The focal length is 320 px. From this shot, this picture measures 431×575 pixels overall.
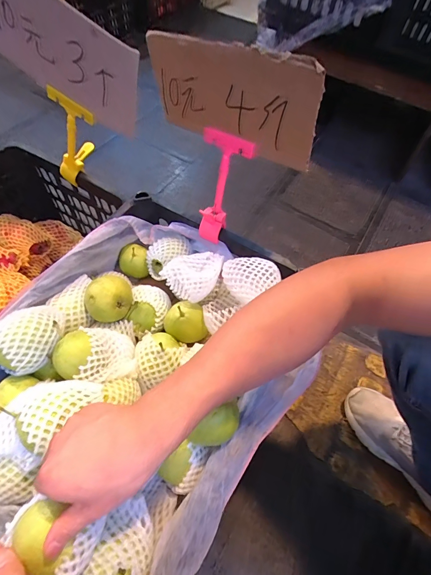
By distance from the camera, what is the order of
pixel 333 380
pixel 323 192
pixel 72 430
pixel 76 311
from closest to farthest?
pixel 72 430 → pixel 76 311 → pixel 333 380 → pixel 323 192

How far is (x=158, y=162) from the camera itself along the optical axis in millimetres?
1107

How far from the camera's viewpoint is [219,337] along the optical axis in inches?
11.96

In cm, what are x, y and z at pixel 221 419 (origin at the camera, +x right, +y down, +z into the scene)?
(0.6, 14.1, 33.8)

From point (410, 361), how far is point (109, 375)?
354mm

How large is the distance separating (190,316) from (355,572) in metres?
0.53

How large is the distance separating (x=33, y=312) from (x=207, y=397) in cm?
26.7

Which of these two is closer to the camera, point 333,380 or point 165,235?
point 165,235

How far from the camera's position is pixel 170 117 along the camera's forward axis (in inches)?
19.82

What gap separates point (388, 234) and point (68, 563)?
1007mm

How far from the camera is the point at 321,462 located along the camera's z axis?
2.003 ft

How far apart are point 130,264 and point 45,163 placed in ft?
1.01

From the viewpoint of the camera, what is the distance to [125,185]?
106.0cm

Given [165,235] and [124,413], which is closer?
[124,413]

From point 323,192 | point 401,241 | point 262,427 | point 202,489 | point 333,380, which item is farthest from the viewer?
point 323,192

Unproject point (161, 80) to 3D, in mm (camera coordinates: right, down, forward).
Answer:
(-79, -302, 460)

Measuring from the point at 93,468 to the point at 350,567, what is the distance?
1.811 feet

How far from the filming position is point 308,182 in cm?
105.7

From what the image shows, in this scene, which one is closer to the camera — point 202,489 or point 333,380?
point 202,489

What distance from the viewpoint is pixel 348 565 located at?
544 millimetres

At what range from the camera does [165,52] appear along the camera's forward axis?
42.2 cm

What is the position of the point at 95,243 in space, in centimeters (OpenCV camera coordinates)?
(-19.4, -7.1, 51.0)

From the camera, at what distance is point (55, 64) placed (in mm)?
470
